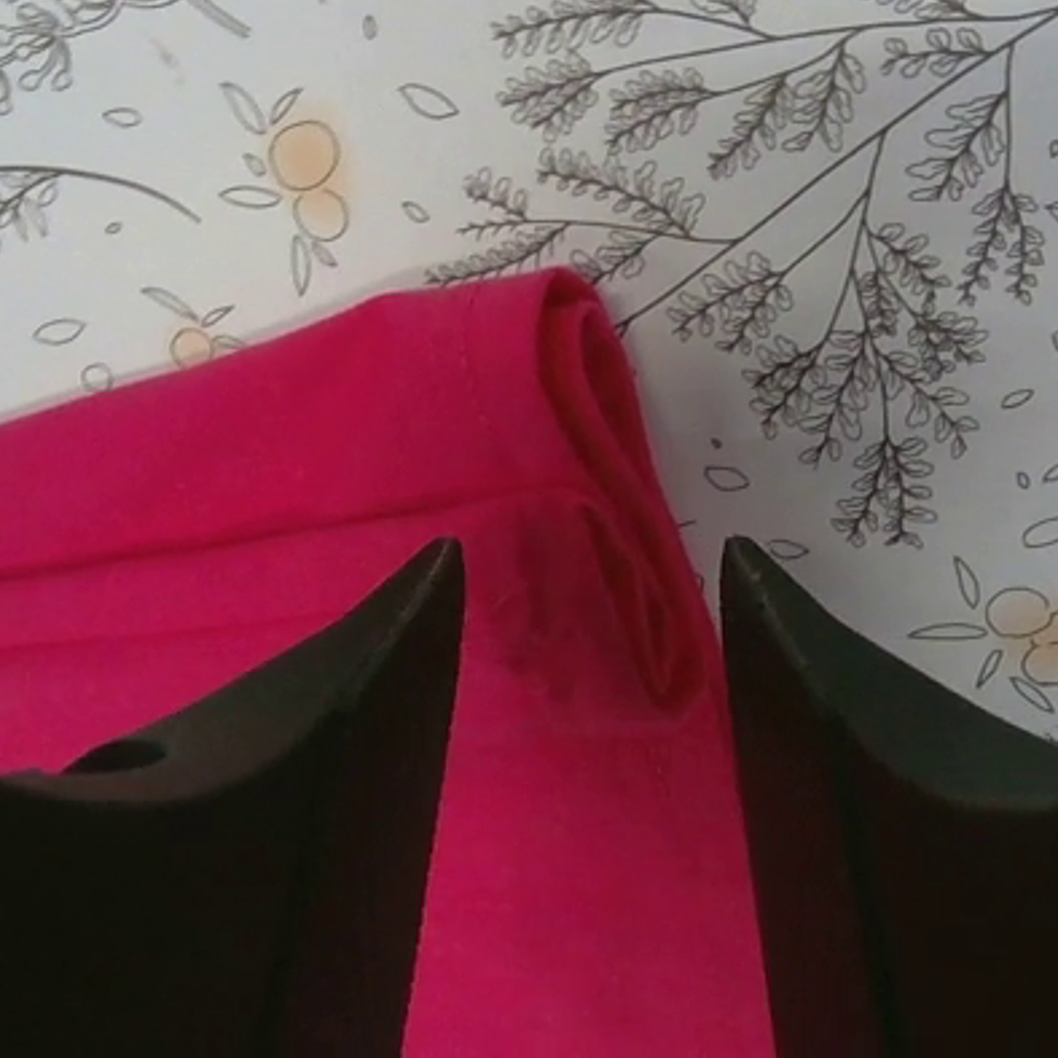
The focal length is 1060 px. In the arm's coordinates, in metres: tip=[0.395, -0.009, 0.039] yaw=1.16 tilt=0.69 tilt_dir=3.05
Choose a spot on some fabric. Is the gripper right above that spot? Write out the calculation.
Fabric: at (12, 594)
Where the gripper would land: (608, 537)
Error right in the picture ~ -0.120 m
Error up in the picture ~ -0.025 m
Picture right, in the arm's axes = (cos(yaw), sin(yaw)) = (cos(1.16), sin(1.16)) = (0.399, 0.917)
Picture up, in the arm's axes = (-sin(yaw), cos(yaw)) = (-0.917, 0.399)
Move = error right * picture right + error up * picture up = -0.120 * (0.399, 0.917) + (-0.025) * (-0.917, 0.399) = (-0.025, -0.120) m
Target = tip + move = (0.395, -0.009) + (-0.025, -0.120) = (0.370, -0.129) m
Distance to move = sqrt((-0.025)**2 + (-0.120)**2) = 0.123 m
Lined up (within 0.02 m)? 0.123 >= 0.02, so no
